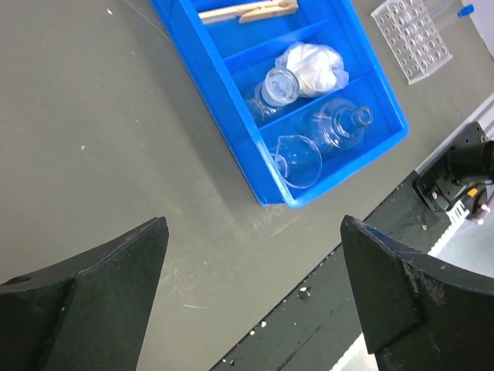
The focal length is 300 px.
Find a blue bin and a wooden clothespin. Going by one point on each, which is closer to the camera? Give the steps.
Blue bin: at (220, 62), depth ~ 29.2 cm
Wooden clothespin: at (258, 11), depth ~ 39.1 cm
Compare the depths: 29.2 < 39.1
Answer: blue bin
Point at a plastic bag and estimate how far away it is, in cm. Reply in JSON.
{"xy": [318, 66], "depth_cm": 37.4}
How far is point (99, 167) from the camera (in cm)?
32.4
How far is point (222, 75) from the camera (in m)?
0.292
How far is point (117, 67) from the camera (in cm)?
34.0
